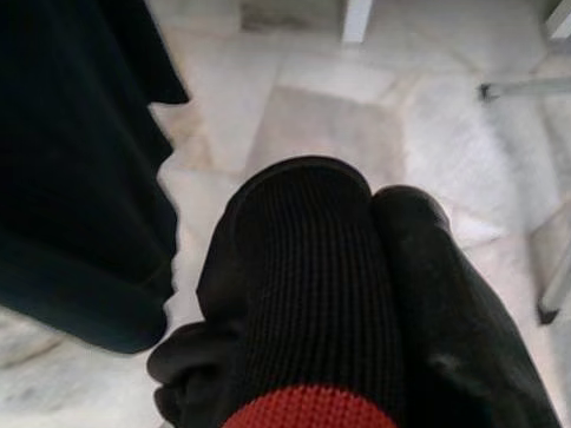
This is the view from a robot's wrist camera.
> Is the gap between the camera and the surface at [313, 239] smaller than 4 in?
yes
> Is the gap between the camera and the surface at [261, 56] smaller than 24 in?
no
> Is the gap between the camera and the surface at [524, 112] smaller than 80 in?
yes
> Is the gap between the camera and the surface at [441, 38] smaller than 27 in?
no
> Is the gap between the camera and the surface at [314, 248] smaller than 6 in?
yes
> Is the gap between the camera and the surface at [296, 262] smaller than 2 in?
no
